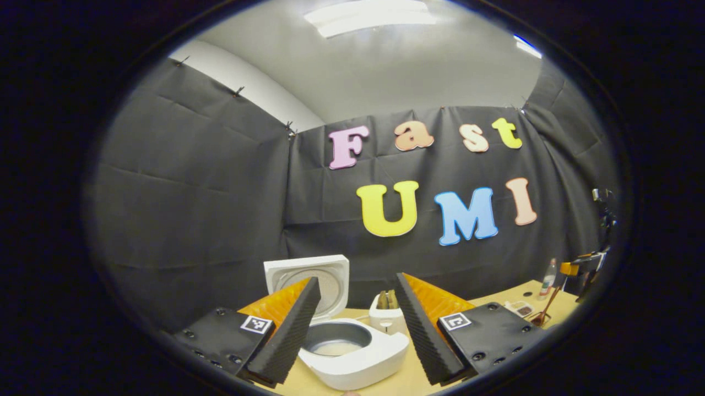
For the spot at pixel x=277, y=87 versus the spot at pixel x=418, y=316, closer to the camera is the spot at pixel x=418, y=316.
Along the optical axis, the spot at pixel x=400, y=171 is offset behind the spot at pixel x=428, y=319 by 90.2 cm.
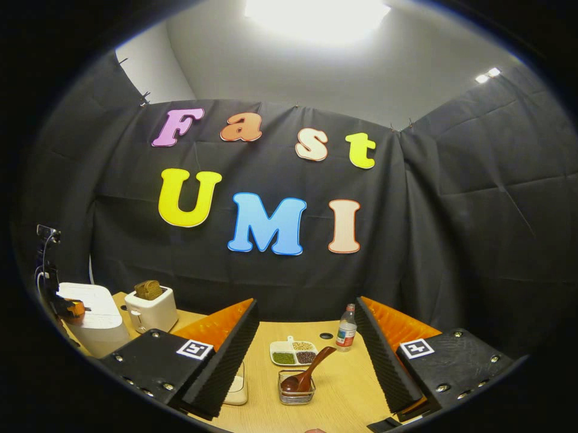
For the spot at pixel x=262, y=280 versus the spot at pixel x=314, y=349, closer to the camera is the spot at pixel x=314, y=349.
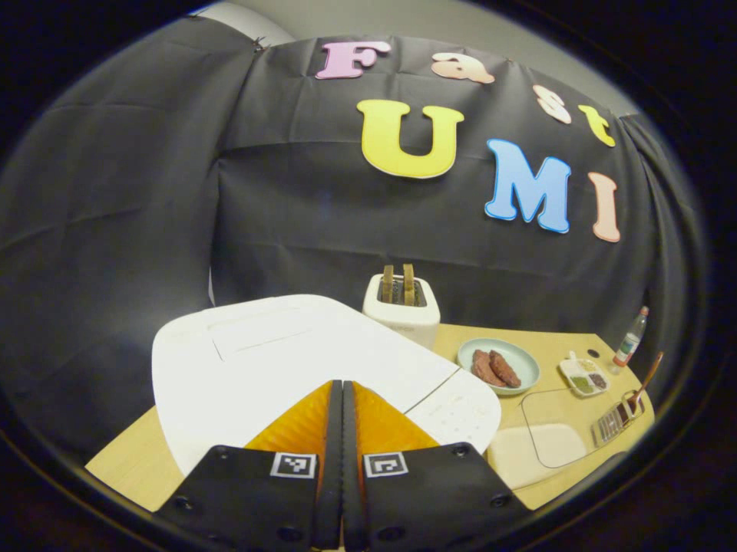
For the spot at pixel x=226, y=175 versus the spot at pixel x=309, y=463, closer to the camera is the spot at pixel x=309, y=463.
